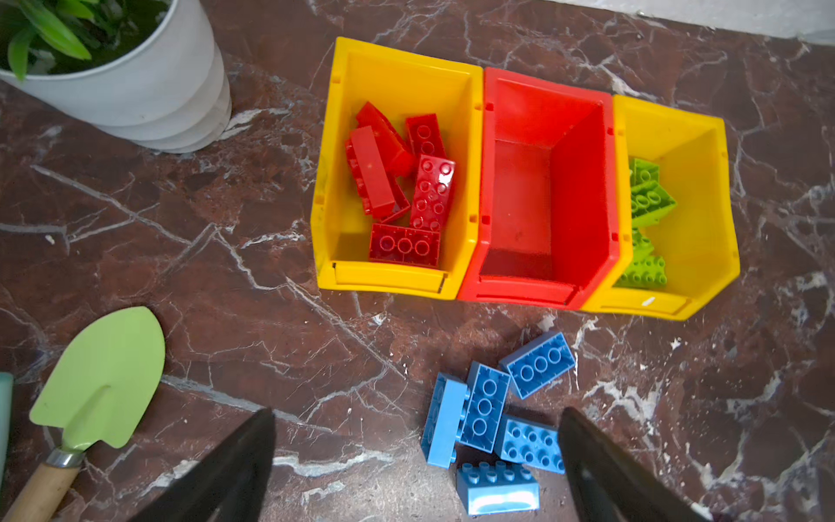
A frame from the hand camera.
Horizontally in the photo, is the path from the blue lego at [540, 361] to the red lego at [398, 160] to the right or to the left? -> left
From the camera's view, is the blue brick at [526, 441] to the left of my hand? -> No.
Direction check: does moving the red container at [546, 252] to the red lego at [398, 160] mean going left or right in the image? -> left
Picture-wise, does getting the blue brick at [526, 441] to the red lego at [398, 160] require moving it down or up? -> up
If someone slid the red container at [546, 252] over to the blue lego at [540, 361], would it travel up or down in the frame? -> down
